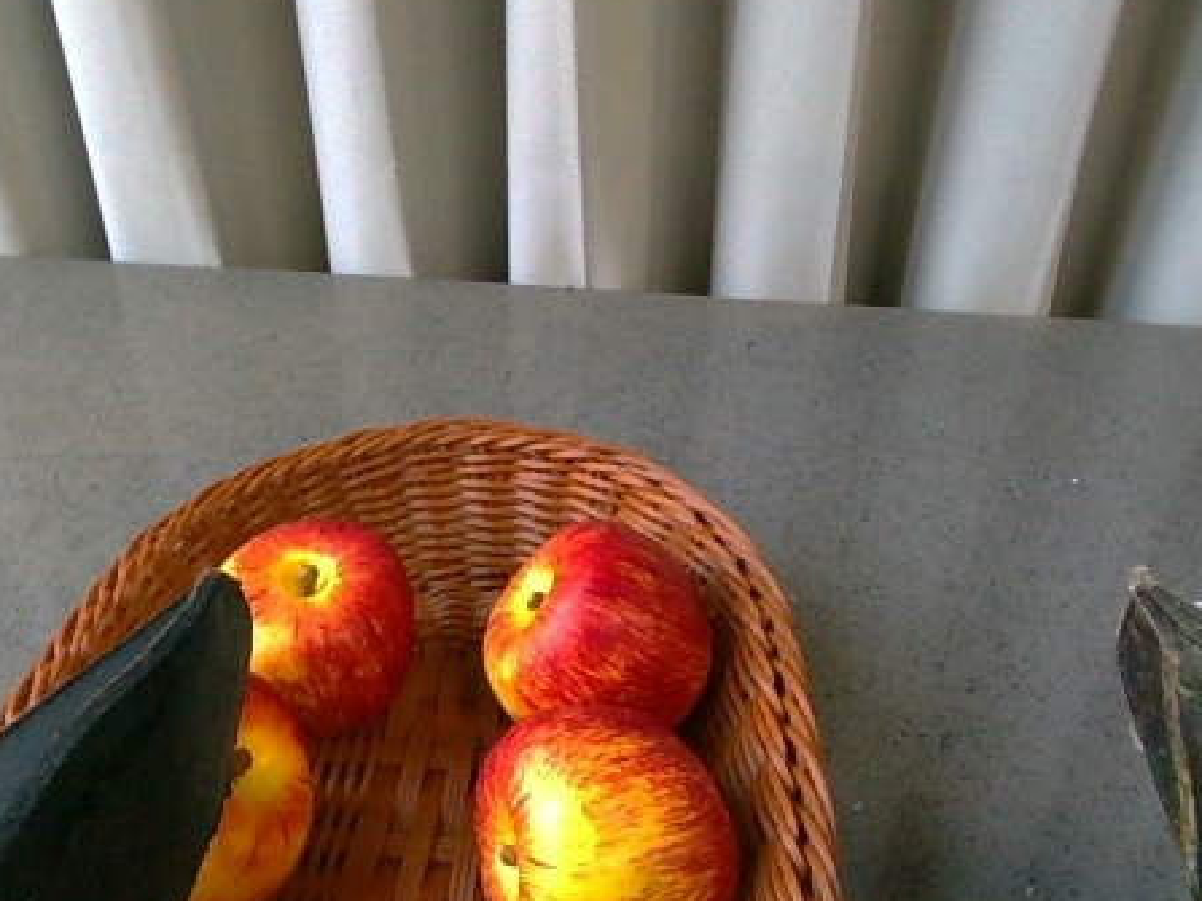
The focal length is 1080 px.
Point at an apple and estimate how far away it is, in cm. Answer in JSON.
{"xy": [606, 829], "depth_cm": 26.5}
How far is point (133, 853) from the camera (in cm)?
7.9
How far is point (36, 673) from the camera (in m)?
0.327
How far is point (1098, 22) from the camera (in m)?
0.573
